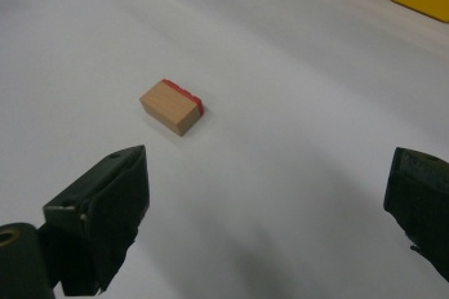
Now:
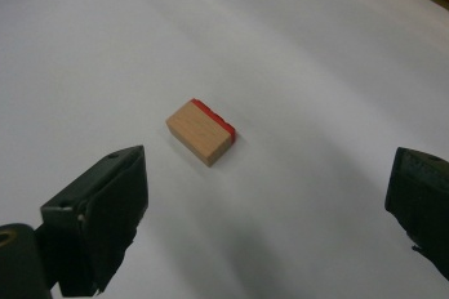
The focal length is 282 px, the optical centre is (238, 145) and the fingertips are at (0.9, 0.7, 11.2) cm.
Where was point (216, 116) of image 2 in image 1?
[184, 91]
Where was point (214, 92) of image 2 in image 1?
[183, 75]
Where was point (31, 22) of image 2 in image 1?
[16, 32]
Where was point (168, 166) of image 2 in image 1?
[144, 139]
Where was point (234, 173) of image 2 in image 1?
[205, 141]
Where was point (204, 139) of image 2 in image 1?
[174, 110]
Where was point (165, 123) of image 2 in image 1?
[139, 100]
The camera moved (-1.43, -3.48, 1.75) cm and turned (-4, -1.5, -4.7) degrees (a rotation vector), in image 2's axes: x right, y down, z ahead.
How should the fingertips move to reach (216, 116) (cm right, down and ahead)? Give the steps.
Same point in image 1: (184, 91)
Lens distortion: small
Without the rotation = (184, 91) rotated by (4, 1.5, 4.7) degrees = (196, 67)
Shift in y = 67 - 116 = -49 px
Pixels from centre = 67 - 145 = -78 px
Depth = (focal length * move down - pixels from centre * move ahead) / shift = (282 * (-3.48) - (-78) * 1.75) / (-49) = (-981.36 - (-136.5)) / (-49) = -844.86 / (-49) = 17.2 cm
Right of the camera = (x - centre x) * depth / focal length = (216 - 238) * 17.2 / 282 = -1.3 cm
Down from the camera = (y - centre y) * depth / focal length = (116 - 145) * 17.2 / 282 = -1.8 cm
From the fingertips = (right, down, depth) - fingertips = (-1.3, -1.8, 17.2) - (0.9, 0.7, 11.2) = (-2.2, -2.5, 6.0) cm
Between the fingers? no
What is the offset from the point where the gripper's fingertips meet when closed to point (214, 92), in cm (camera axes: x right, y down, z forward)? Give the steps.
Same point in image 1: (183, 75)
Lens distortion: small
Without the rotation = (183, 75) rotated by (4, 1.5, 4.7) degrees = (196, 50)
Shift in y = 50 - 92 = -42 px
Pixels from centre = 50 - 145 = -95 px
Depth = (focal length * move down - pixels from centre * move ahead) / shift = (282 * (-3.48) - (-95) * 1.75) / (-42) = (-981.36 - (-166.25)) / (-42) = -815.11 / (-42) = 19.4 cm
Right of the camera = (x - centre x) * depth / focal length = (214 - 238) * 19.4 / 282 = -1.7 cm
Down from the camera = (y - centre y) * depth / focal length = (92 - 145) * 19.4 / 282 = -3.6 cm
From the fingertips = (right, down, depth) - fingertips = (-1.7, -3.6, 19.4) - (0.9, 0.7, 11.2) = (-2.6, -4.3, 8.2) cm
Between the fingers? no
